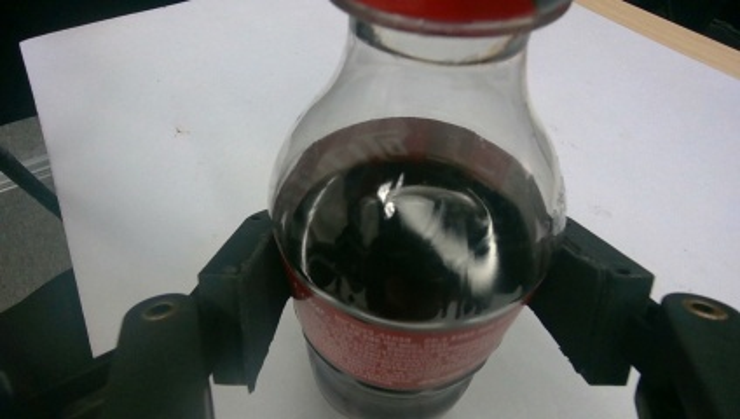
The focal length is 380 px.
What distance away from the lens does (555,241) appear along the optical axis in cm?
8.2

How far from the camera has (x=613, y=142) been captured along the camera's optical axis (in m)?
0.270

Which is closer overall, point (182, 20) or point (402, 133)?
point (402, 133)

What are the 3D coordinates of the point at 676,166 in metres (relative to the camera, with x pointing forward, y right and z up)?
(0.255, 0.208, 0.029)

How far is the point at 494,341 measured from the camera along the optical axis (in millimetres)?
84

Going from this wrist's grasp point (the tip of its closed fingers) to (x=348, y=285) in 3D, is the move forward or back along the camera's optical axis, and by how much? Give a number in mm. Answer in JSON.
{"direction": "back", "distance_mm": 41}

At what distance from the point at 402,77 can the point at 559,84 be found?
0.303 m

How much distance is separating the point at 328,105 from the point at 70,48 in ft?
1.341

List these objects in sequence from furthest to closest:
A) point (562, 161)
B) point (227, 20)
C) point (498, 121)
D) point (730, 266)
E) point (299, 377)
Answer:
point (227, 20) > point (562, 161) > point (730, 266) > point (299, 377) > point (498, 121)

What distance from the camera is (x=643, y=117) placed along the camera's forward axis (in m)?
0.286

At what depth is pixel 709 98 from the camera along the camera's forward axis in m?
0.298

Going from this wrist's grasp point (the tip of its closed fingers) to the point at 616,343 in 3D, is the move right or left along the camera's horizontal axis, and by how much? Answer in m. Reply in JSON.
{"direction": "right", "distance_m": 0.041}

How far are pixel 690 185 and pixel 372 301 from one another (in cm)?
27.3

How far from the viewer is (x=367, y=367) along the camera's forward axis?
85 mm

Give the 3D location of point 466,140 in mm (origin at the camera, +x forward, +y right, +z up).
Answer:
(67, 17, 12)

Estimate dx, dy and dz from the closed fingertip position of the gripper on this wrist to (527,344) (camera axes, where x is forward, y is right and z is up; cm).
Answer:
(7.2, 6.9, -6.0)

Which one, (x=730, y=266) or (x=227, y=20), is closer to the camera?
(x=730, y=266)

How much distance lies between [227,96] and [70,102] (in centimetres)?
12.7

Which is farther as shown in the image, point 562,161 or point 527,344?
point 562,161

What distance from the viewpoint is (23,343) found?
292 millimetres

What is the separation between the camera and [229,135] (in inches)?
10.94

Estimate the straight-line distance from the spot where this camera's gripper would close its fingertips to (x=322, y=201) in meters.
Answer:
0.044

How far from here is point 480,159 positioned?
68 millimetres

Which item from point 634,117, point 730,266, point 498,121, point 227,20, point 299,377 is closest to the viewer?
point 498,121

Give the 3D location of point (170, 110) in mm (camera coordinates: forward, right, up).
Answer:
(296, -156, 77)

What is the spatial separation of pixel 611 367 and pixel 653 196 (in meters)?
0.213

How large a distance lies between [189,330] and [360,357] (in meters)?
0.036
